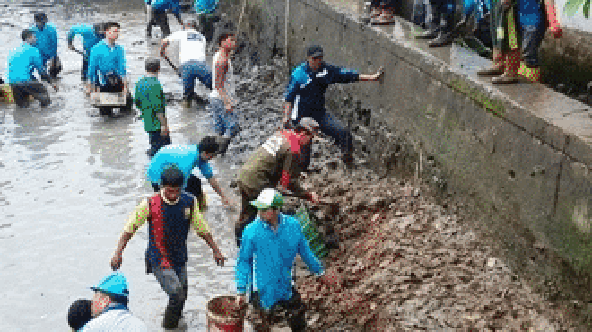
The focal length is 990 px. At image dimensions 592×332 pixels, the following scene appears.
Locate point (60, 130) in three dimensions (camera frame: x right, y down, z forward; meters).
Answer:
(-3.18, -0.48, 13.32)

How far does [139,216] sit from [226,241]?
8.33 ft

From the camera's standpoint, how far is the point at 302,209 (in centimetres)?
901

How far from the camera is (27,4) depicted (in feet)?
71.6

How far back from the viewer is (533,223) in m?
7.45

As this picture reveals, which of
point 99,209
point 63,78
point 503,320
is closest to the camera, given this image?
point 503,320

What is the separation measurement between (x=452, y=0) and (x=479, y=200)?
2.53m

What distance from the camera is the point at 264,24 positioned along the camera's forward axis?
15.8 m

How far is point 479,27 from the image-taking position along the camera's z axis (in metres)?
10.1

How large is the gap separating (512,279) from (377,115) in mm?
3528

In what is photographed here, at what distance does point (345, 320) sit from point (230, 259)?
1935 millimetres

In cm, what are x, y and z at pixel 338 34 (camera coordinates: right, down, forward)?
(52, -162, 1213)

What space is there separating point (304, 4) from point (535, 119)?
6697 millimetres

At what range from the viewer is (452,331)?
710cm

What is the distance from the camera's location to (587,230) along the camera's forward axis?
6.75 m

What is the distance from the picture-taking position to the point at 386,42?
1046 cm

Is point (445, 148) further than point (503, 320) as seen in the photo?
Yes

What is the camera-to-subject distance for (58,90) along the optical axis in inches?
589

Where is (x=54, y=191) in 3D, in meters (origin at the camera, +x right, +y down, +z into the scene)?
(-2.74, 0.28, 11.27)

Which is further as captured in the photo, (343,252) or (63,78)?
(63,78)

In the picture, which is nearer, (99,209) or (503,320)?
(503,320)

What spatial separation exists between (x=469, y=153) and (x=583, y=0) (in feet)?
17.4

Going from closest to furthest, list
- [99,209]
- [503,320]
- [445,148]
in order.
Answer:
[503,320] < [445,148] < [99,209]
